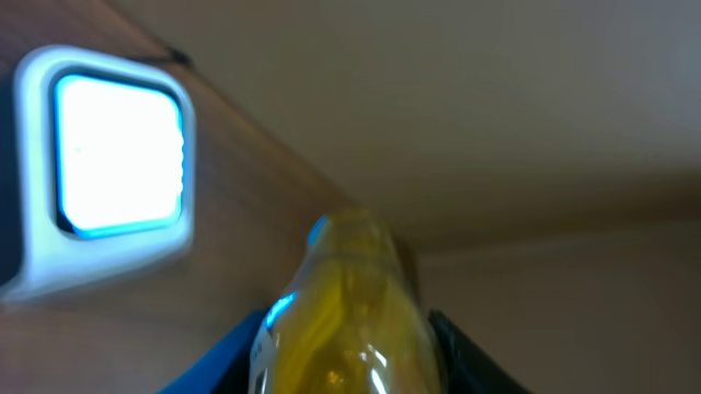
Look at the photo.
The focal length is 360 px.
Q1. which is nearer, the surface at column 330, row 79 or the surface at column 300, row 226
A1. the surface at column 330, row 79

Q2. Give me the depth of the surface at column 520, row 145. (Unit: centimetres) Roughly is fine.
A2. 44 centimetres

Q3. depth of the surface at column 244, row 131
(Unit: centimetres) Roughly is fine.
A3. 40 centimetres

